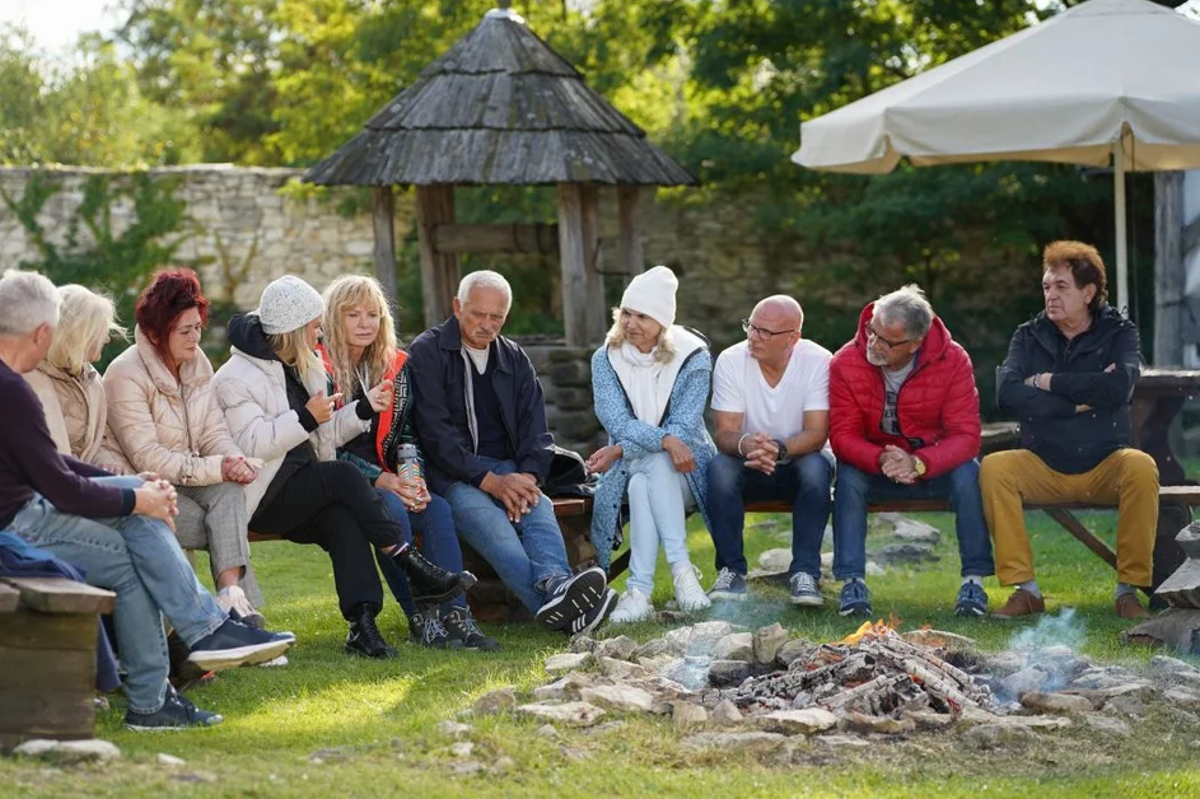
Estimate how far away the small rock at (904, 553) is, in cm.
918.0
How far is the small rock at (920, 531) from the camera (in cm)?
975.8
